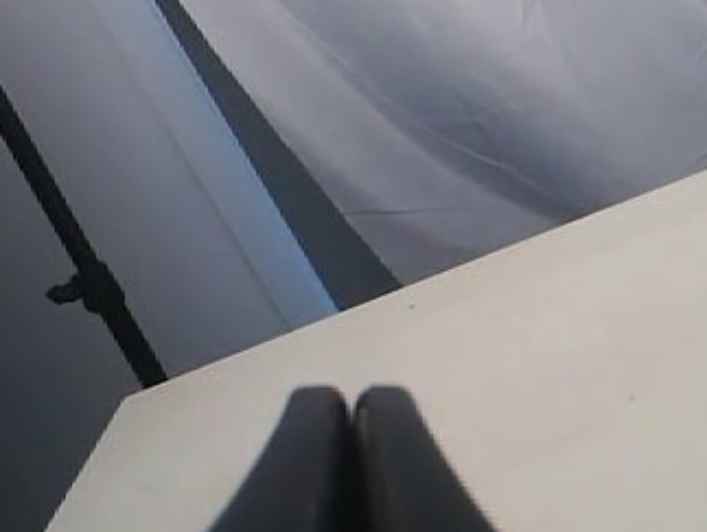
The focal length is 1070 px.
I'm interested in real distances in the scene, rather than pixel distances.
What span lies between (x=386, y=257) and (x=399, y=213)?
5.5 centimetres

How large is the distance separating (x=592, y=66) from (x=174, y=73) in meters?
0.417

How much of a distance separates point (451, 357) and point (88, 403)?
0.763m

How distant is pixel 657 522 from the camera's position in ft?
1.438

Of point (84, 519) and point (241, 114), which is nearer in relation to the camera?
point (84, 519)

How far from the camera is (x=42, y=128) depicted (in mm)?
1083

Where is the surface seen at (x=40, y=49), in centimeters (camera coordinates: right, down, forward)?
(-30.8, -21.3, 104.6)

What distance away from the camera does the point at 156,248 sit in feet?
3.766

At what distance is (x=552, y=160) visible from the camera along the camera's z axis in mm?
910

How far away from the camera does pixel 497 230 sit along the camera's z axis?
1006 millimetres

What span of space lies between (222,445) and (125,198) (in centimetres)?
50.8

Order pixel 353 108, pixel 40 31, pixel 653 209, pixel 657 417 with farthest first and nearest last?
pixel 40 31 > pixel 353 108 > pixel 653 209 > pixel 657 417

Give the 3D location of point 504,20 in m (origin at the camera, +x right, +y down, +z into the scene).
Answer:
(0.118, -0.192, 0.831)

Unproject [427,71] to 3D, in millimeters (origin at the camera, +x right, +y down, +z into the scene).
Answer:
(62, -162, 886)

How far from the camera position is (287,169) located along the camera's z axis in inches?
41.84

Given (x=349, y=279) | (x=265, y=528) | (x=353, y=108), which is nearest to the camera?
(x=265, y=528)

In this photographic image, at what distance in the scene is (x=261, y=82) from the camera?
0.963m

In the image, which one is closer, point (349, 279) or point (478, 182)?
point (478, 182)

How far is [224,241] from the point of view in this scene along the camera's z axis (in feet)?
3.713

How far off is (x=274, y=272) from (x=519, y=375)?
1.932 ft

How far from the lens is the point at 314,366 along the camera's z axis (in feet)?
2.325

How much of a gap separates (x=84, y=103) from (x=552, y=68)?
1.593 feet

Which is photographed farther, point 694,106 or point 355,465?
point 694,106
